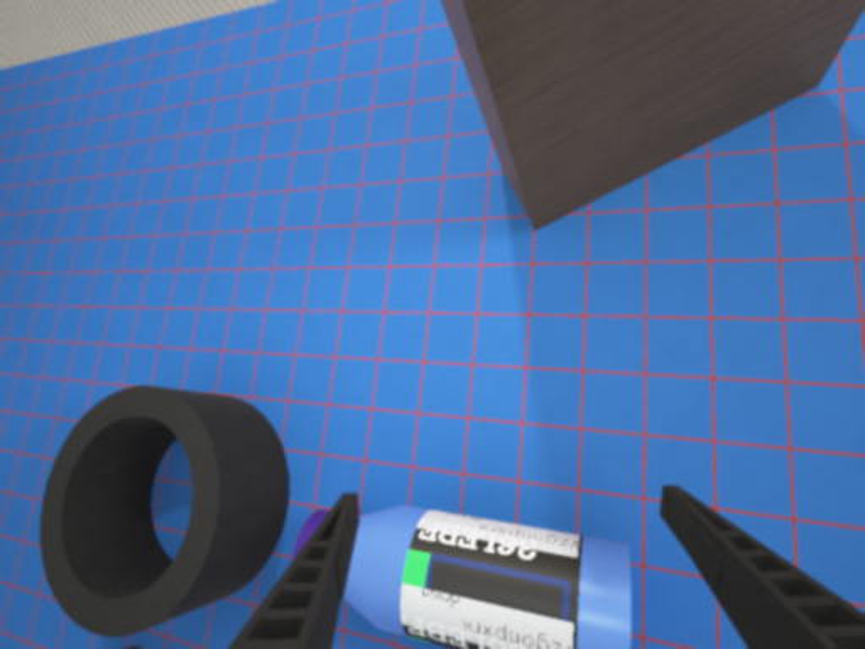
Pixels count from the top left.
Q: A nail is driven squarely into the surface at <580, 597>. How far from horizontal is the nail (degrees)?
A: 69°
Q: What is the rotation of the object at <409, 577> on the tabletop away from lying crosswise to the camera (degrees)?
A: 6°
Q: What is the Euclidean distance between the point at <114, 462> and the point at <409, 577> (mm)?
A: 173 millimetres
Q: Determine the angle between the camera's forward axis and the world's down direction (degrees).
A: 24°
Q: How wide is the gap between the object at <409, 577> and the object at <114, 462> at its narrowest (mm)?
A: 31 millimetres
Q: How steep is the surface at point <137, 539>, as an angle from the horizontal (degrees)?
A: 90°
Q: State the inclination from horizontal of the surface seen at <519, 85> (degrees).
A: 90°
